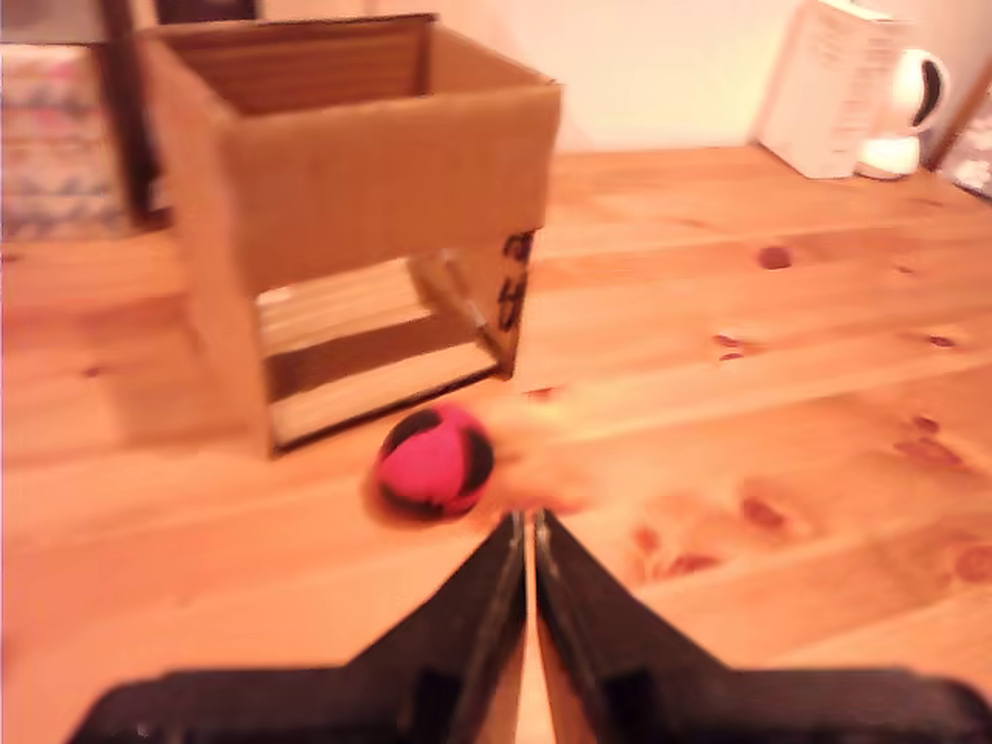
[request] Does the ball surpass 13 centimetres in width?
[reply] no
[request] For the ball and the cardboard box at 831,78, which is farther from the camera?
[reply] the cardboard box
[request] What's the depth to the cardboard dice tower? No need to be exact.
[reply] roughly 28 centimetres
